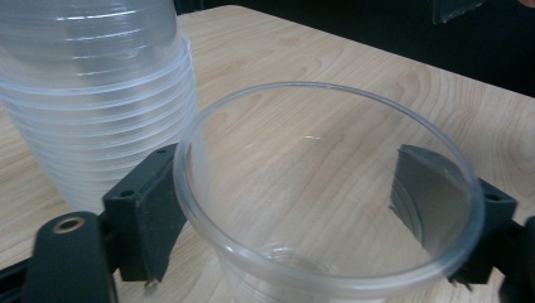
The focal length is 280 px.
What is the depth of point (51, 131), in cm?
9.3
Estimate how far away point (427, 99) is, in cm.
29.3
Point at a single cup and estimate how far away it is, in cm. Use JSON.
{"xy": [328, 208], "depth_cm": 17.2}
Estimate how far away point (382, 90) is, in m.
0.300
